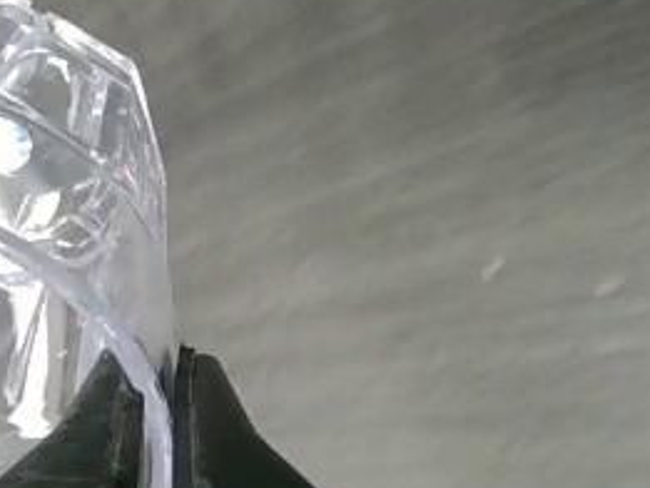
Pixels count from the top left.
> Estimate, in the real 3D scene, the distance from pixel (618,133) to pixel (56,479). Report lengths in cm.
Looks like 11.0 cm.
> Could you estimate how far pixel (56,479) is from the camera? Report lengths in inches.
Depth: 3.5 in.
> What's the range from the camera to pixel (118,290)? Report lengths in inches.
It's 5.0 in away.
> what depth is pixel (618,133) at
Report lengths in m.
It's about 0.164 m away.
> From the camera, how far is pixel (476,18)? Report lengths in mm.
168 mm.
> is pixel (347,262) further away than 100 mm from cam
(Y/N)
Y
